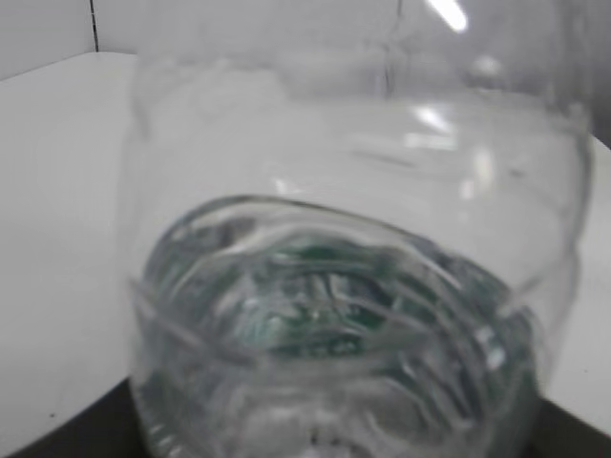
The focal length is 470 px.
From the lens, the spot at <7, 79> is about 19.1 inches away.
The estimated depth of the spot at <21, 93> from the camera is 18.1 inches.
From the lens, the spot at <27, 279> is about 8.9 inches away.
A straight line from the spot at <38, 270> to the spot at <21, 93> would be 12.0 inches long.
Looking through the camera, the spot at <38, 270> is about 9.2 inches away.
